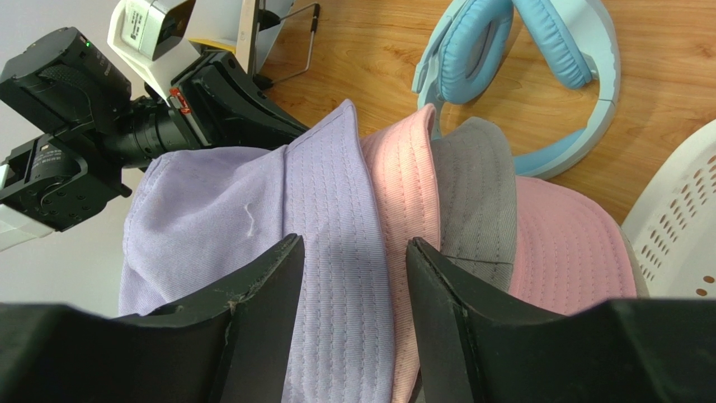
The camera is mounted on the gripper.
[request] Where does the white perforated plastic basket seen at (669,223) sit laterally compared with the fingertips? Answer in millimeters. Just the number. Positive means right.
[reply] 203
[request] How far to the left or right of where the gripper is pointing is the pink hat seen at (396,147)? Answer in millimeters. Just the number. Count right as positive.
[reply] 20
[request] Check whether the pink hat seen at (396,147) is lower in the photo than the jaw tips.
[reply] no
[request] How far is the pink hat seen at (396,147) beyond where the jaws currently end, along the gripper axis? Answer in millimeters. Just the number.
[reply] 40
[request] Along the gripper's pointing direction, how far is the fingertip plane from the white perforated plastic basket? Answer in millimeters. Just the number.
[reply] 53
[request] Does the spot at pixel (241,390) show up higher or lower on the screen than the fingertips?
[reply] lower
